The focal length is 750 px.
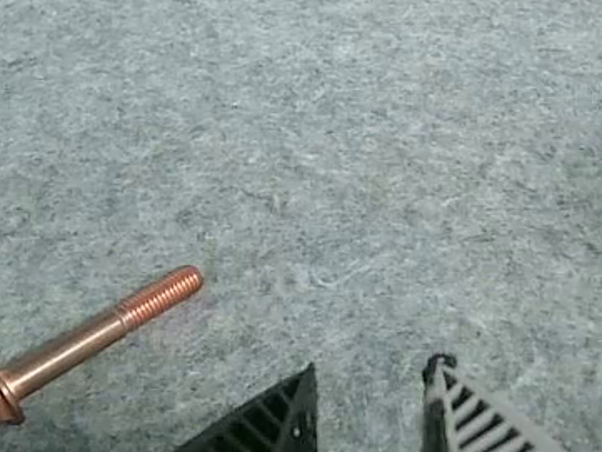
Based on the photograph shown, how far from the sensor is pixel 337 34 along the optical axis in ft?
1.10

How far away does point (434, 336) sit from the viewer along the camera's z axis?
23.0 cm

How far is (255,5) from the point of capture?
0.35 metres

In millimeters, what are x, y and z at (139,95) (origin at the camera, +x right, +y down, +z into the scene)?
(-62, -50, 302)

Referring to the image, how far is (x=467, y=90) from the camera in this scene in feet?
1.03

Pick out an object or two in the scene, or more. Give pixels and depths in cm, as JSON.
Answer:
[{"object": "copper bolt", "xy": [82, 347], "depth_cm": 21.8}, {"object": "carpet", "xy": [581, 120], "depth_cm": 30.3}]

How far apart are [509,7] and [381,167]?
0.13 meters

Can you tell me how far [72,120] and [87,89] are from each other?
0.75 inches

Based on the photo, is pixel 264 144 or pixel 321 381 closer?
pixel 321 381

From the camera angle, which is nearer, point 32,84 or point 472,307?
point 472,307

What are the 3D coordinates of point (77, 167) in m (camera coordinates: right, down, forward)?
(-0.078, -0.020, 0.275)

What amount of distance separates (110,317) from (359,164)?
10.8 centimetres

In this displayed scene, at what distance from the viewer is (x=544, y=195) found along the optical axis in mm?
274

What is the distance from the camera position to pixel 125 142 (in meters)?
0.28

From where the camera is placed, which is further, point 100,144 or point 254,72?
point 254,72

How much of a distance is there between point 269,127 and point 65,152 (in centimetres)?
7.4

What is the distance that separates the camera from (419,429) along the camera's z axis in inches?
8.21

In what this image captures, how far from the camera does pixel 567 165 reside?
0.28m
